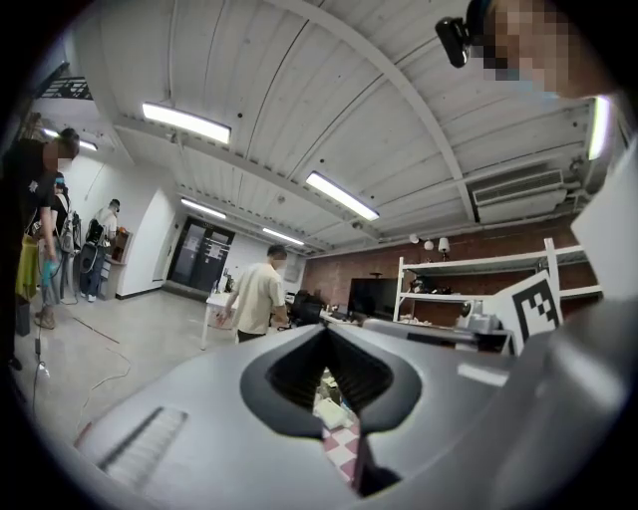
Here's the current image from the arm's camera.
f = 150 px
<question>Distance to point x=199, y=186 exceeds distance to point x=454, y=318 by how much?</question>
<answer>Estimated 1.08 m.</answer>
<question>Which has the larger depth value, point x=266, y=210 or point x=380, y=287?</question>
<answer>It would be point x=266, y=210.</answer>
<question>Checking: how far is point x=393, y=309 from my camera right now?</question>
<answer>2.28 m.</answer>
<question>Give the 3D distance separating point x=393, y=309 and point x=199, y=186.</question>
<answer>My estimate is 4.83 m.</answer>
